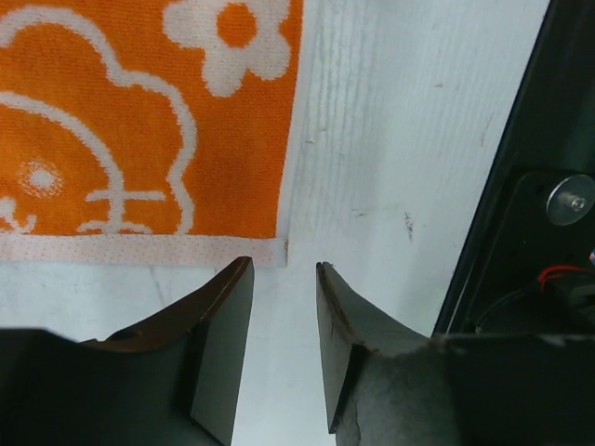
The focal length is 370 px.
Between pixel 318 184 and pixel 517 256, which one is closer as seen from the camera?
pixel 318 184

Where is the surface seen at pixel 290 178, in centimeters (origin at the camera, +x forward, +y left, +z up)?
(17.8, 0.2, 2.3)

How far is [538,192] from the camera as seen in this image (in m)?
0.199

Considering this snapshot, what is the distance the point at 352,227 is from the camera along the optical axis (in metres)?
0.194

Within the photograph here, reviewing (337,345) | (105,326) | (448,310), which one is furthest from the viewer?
(448,310)

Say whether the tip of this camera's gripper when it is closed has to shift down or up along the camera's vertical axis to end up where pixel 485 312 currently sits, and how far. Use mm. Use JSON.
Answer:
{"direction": "down", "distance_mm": 34}

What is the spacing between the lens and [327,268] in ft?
0.436

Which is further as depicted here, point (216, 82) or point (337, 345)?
point (216, 82)

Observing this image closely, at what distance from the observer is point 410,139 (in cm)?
17.9

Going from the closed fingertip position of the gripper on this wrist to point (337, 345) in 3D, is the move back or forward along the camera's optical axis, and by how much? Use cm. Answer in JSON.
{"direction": "back", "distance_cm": 7.5}

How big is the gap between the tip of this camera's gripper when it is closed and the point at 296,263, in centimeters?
4.9

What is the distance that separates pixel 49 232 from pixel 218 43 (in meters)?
0.117

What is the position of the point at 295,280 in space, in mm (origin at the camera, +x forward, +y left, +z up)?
(203, 0, -29)

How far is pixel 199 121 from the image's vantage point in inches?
6.30

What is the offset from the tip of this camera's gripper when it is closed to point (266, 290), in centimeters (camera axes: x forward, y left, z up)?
(5.4, 1.1, -1.8)

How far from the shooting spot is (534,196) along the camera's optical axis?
0.199m

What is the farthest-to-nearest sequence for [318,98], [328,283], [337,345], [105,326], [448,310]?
[448,310]
[105,326]
[318,98]
[328,283]
[337,345]

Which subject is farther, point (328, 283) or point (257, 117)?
point (257, 117)

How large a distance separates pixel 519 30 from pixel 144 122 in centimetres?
17.3

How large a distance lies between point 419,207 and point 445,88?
0.060 metres

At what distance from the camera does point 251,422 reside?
0.246 meters

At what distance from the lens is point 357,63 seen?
6.30 inches

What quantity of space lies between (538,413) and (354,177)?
0.159 metres

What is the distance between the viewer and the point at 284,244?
19.3 cm

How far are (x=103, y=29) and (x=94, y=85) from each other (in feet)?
0.072

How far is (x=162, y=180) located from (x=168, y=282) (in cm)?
5.5

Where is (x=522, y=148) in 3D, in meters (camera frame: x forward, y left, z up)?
(0.190, -0.119, 0.041)
